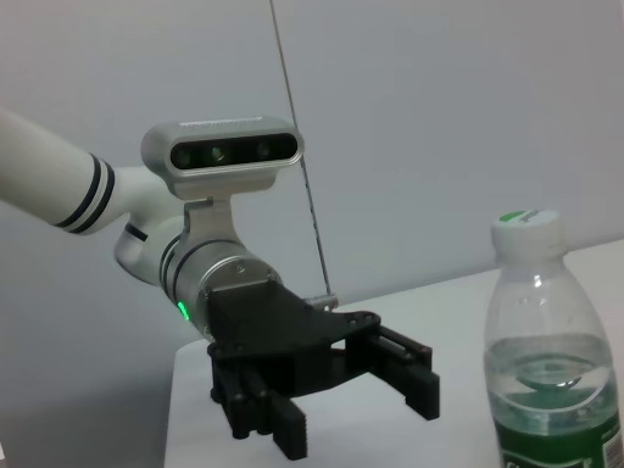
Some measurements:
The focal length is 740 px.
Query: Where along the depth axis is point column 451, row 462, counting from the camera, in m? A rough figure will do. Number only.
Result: 0.49
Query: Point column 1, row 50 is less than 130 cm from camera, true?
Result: yes
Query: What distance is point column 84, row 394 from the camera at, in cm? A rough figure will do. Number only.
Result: 83
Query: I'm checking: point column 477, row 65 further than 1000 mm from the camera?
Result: no
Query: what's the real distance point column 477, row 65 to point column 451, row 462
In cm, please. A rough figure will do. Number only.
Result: 51
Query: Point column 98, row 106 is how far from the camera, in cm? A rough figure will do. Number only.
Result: 78
